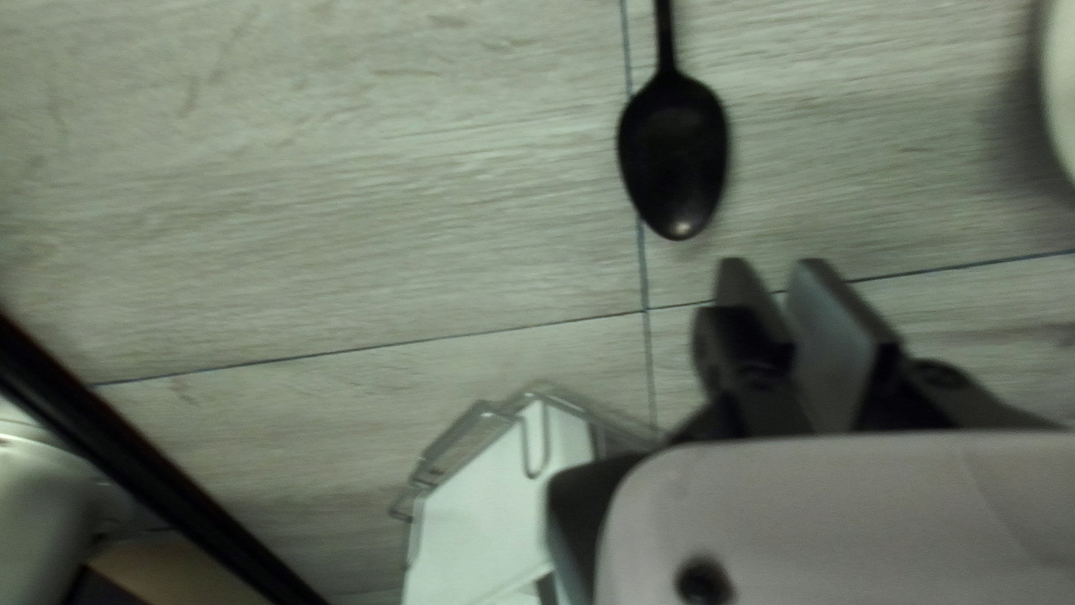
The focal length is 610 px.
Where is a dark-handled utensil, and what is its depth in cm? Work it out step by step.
Pixel: (673, 125)
Opposite edges: (672, 36), (672, 239)
Apparent size = 239 - 36 = 203 px
Real size ~ 7.5 cm
Depth = focal length * real size / apparent size = 610 * 7.5 / 203 = 22.5 cm
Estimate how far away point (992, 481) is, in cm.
7.8
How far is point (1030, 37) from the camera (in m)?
0.215
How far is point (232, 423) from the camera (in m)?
0.359
